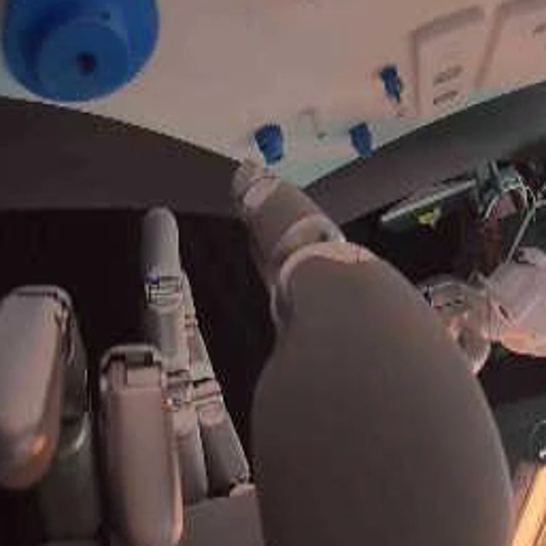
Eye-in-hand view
Between the point at (211,105) and the point at (483,88), the one that comes first in depth is the point at (211,105).
distance from the point at (154,190) to the point at (239,66) is roughly 139 mm
Judging by eye, the point at (64,60) is 77 mm from the camera.
Weighing the point at (234,20) against the point at (239,66) for camera distance, the nearer is the point at (234,20).
